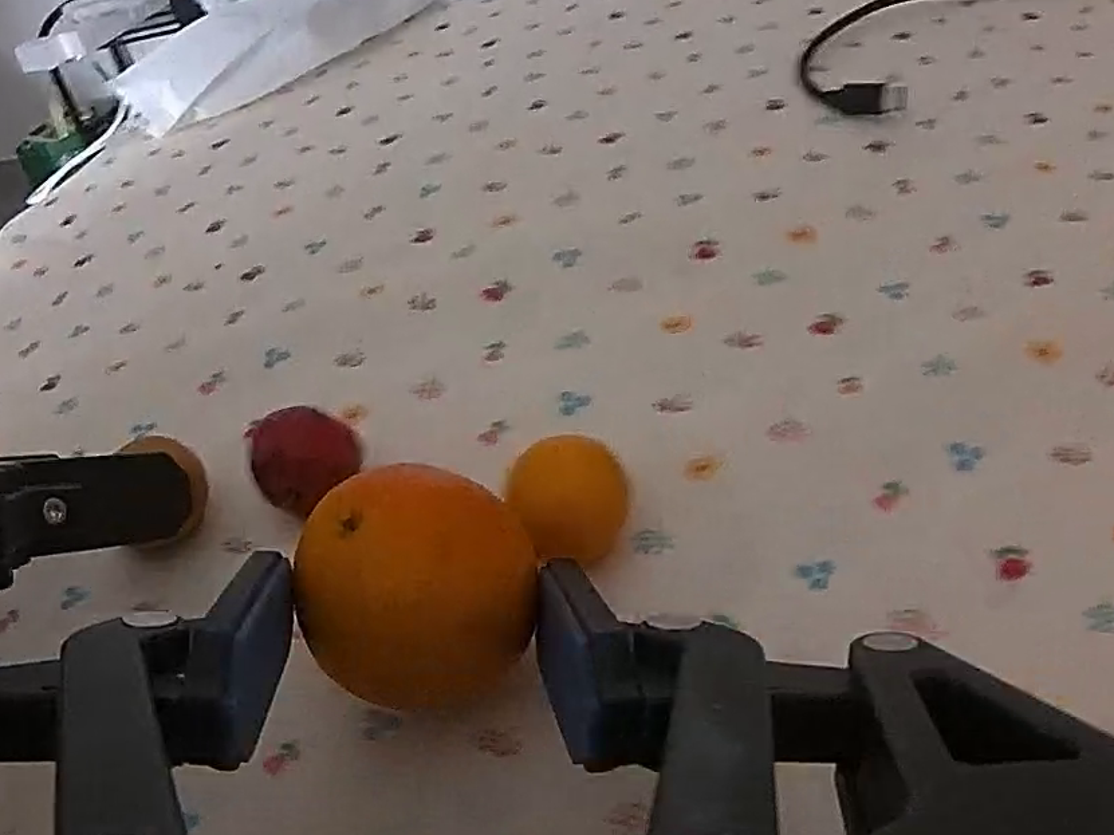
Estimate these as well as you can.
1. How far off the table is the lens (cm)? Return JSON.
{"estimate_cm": 14.9}
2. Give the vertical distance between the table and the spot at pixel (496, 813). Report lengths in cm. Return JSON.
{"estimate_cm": 0.0}
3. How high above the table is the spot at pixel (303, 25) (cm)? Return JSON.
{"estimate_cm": 2.5}
